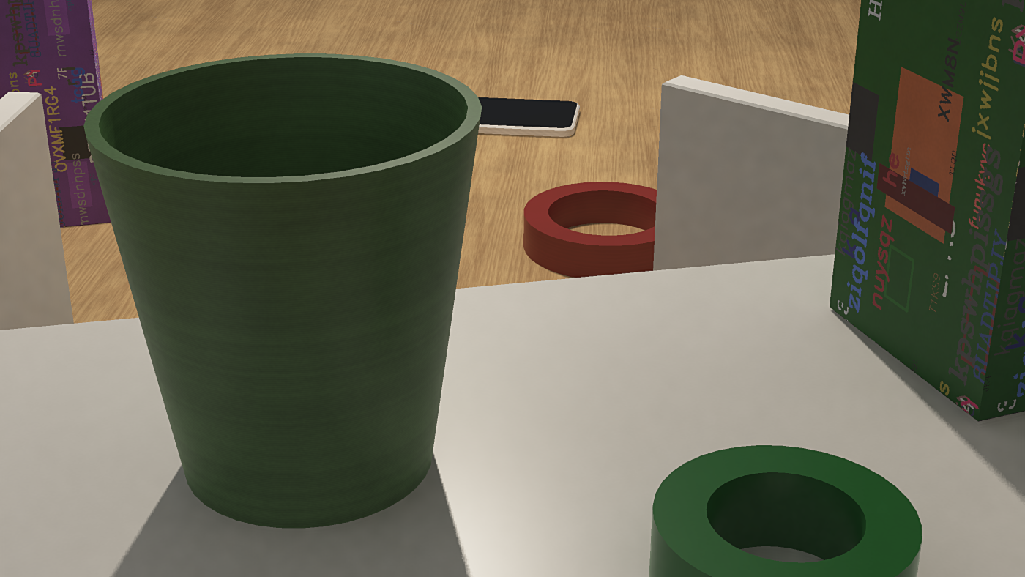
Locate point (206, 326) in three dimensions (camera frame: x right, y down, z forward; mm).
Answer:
(-62, 8, 304)

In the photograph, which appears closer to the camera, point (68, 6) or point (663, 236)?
point (663, 236)

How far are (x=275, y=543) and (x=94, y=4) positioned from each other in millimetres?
1316

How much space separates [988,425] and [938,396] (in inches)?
0.66

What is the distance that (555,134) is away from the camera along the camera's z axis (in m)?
1.173

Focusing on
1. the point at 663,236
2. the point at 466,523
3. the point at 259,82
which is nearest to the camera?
the point at 466,523

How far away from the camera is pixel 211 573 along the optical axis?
316mm

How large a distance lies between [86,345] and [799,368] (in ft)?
0.635

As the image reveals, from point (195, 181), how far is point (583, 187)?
2.442 ft

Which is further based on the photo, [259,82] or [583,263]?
[583,263]

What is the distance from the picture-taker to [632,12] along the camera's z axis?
1507mm

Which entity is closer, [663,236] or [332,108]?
[332,108]

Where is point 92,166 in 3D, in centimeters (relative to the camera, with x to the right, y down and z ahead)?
(-28.2, -8.2, 100.2)

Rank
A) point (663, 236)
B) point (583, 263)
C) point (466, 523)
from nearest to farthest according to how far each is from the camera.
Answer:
point (466, 523) < point (663, 236) < point (583, 263)

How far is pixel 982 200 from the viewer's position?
35.6 cm

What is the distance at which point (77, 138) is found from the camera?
992 mm

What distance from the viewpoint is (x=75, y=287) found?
93.1cm

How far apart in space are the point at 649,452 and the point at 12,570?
0.482ft

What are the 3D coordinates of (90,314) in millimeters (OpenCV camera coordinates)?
(-254, 16, 897)

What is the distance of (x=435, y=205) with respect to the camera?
30.4 cm

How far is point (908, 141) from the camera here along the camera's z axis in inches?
14.96

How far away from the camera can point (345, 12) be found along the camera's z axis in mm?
1507

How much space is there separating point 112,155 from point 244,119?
0.064 m
